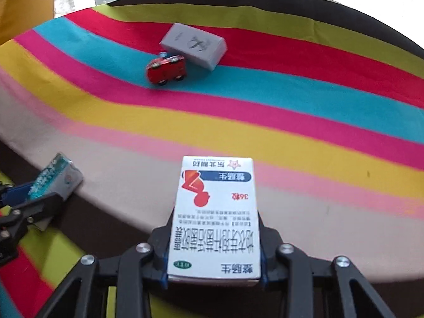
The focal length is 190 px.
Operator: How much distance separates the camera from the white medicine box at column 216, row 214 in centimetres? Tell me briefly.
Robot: The white medicine box at column 216, row 214 sits about 9.1 centimeters away.
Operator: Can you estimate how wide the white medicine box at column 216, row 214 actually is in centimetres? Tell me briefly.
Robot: Best guess: 4.2 centimeters.
